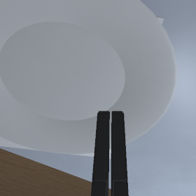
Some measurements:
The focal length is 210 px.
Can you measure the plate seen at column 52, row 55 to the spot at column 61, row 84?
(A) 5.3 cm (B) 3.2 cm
B
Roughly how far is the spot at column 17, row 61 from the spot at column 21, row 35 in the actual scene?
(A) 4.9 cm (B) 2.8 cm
B
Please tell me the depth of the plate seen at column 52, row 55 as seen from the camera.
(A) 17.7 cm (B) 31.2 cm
A
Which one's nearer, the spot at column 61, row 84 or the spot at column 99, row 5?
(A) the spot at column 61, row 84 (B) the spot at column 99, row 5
B
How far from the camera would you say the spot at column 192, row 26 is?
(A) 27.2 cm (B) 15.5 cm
B
